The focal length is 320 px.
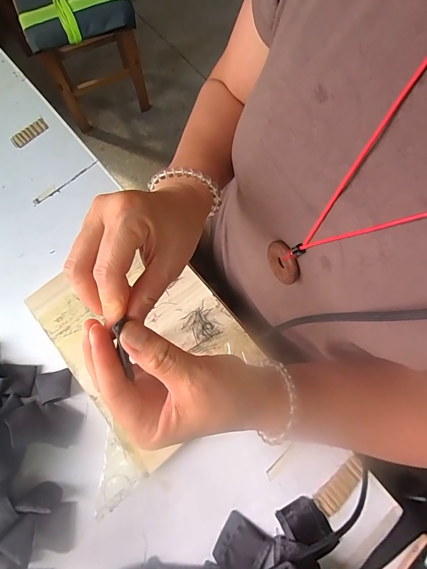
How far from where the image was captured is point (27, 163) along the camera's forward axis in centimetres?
43.6

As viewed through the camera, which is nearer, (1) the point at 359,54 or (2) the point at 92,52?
(1) the point at 359,54

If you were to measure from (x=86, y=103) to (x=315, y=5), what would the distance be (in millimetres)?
1319

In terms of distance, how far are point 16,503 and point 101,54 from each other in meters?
1.475

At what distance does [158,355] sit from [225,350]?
211 mm

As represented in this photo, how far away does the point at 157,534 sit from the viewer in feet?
1.264

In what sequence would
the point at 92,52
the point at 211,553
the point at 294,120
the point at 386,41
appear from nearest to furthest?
the point at 386,41, the point at 294,120, the point at 211,553, the point at 92,52

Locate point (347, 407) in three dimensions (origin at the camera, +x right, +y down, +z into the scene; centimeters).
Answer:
(9.4, 8.4, 25.0)

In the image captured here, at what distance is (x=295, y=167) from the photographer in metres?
0.220

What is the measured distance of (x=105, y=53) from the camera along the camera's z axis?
3.920 ft

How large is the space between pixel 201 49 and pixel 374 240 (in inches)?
55.31

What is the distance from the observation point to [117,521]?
1.262 ft

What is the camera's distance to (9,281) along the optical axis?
42.4cm

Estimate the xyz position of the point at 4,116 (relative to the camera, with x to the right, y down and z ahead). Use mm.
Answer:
(-319, -259, 438)

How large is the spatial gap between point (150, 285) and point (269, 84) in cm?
16.5

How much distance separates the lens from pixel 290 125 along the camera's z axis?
212mm

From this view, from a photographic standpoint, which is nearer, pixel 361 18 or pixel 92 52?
pixel 361 18

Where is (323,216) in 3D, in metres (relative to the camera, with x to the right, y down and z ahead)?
(0.073, -0.048, 0.220)

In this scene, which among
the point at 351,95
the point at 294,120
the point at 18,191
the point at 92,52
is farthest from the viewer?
the point at 92,52

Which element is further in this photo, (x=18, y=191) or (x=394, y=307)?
(x=18, y=191)

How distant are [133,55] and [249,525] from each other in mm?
1303

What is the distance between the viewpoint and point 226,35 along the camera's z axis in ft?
4.102

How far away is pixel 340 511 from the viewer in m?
0.398
